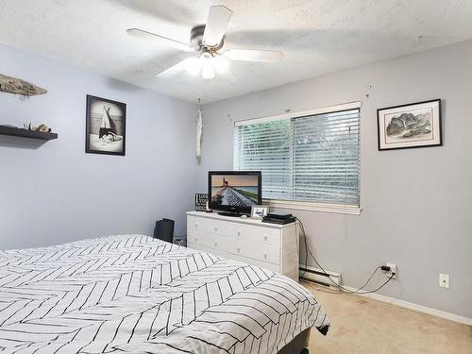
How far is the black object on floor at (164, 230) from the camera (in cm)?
356.1
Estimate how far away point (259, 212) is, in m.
3.29
